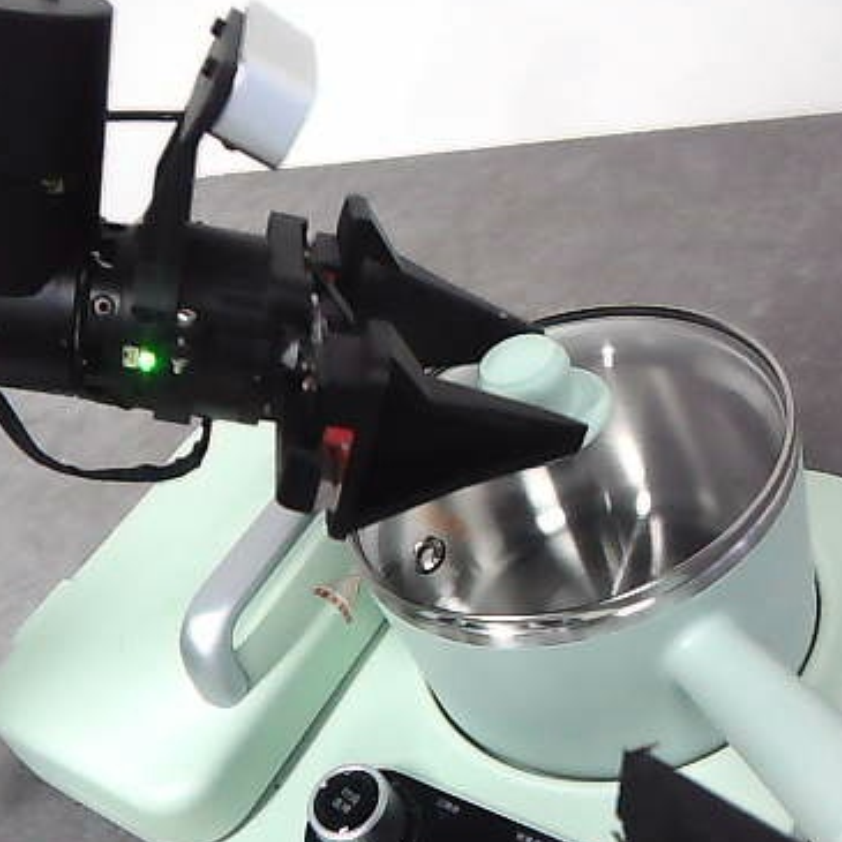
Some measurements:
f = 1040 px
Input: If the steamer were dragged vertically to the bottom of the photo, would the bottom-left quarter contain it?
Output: no
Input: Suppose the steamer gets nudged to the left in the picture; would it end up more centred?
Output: yes
